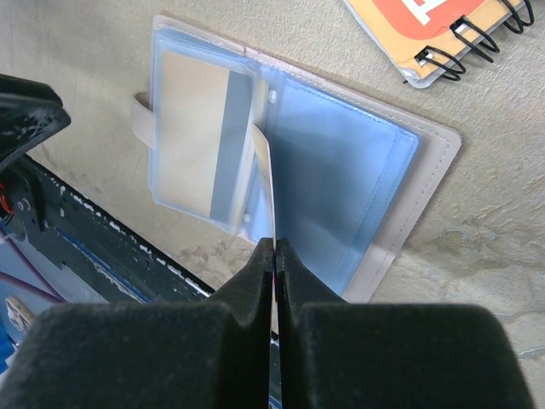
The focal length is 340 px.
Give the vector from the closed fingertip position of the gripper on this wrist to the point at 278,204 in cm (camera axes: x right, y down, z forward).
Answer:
(0.2, -1.8, 2.6)

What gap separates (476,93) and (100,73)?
8.57 inches

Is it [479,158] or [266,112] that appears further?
[266,112]

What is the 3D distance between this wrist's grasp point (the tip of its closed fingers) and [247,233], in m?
0.052

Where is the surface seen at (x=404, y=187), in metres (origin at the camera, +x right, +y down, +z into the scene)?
(0.054, -0.009, 0.142)

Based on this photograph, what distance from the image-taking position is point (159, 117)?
7.14 inches

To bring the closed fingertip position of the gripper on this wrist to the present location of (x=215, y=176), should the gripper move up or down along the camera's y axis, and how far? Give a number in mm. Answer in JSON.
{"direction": "up", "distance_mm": 34}

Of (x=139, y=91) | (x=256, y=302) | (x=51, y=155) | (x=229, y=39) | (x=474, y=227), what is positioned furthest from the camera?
(x=51, y=155)

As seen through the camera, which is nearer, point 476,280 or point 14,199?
point 476,280

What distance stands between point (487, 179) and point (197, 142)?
0.445 feet

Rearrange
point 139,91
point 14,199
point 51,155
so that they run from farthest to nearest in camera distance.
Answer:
point 14,199
point 51,155
point 139,91

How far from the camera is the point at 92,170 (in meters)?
0.274

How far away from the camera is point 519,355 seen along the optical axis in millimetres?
146

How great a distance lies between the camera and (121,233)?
0.932 ft

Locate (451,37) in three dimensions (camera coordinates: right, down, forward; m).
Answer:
(0.054, -0.053, 0.103)

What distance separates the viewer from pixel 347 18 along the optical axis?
0.127 meters

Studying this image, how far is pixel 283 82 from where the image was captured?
0.149 metres

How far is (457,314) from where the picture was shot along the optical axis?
34 millimetres

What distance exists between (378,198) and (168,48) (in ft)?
0.413

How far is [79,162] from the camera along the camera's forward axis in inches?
11.02

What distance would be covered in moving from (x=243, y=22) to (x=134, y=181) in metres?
0.148

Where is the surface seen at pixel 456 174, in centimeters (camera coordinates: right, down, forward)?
(6.9, -1.4, 12.9)

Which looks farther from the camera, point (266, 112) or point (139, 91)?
point (139, 91)

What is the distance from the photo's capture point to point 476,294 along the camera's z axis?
0.144 m

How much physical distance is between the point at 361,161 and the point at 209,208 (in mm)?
97

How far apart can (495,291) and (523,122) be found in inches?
2.78

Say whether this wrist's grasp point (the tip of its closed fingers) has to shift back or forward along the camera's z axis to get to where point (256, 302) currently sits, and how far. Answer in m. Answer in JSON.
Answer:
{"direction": "back", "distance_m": 0.071}
